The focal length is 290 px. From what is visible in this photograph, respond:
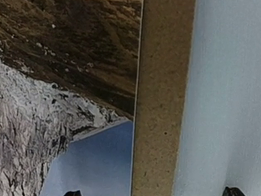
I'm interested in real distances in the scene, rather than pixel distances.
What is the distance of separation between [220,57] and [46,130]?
0.222ft

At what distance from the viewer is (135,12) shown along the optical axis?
0.263 feet

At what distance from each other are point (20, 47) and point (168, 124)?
58mm

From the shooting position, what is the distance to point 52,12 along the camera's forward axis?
0.293 ft

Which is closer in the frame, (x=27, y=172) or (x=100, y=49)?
(x=100, y=49)

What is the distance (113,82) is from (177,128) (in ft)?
0.082

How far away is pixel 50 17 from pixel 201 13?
49 mm

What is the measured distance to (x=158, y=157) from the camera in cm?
9.4

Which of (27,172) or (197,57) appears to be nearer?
(197,57)

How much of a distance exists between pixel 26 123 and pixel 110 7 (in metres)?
0.056

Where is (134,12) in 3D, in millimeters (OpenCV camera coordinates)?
(1, -25, 81)

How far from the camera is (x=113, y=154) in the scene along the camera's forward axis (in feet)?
0.322

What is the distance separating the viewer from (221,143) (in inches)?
3.48

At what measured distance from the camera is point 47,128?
105 millimetres

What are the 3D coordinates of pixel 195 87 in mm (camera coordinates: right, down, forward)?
(20, -3, 85)

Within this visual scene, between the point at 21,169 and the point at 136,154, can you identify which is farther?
the point at 21,169

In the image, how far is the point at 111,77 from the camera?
0.293 feet

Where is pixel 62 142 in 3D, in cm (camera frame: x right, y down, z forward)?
(-2.5, 1.7, 10.4)

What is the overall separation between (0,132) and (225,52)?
0.095 m

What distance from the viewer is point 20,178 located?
0.118 m

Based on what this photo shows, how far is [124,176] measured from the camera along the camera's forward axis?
0.100 m
